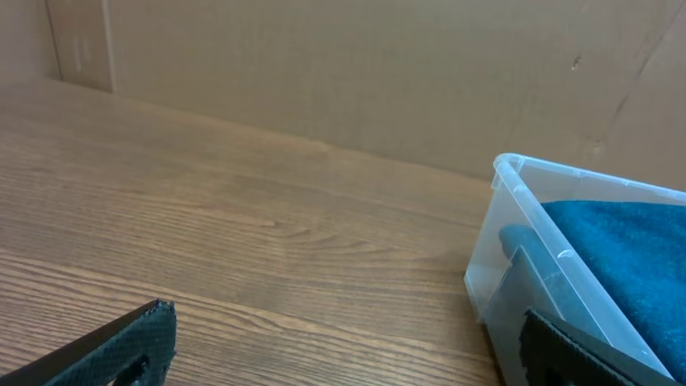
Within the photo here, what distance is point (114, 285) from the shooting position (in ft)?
0.94

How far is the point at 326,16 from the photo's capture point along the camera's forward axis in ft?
1.75

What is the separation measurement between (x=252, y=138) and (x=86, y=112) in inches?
9.51

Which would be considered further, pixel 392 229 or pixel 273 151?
pixel 273 151

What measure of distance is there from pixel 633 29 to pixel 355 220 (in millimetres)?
488

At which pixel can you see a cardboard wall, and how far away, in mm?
(379,72), 564 mm

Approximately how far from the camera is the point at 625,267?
223 mm

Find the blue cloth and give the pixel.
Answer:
[633,254]

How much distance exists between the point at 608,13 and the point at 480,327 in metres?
0.48

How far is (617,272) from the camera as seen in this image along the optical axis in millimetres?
217

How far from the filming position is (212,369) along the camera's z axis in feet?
0.80

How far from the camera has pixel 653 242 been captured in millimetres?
258

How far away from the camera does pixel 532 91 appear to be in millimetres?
557

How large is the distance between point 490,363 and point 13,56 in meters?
0.77

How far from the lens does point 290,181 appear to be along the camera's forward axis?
1.593 feet

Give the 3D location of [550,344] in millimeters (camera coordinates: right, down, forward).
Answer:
(47, 34, 80)

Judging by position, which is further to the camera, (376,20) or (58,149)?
(376,20)

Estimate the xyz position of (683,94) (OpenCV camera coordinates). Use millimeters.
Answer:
(523, -151, 542)
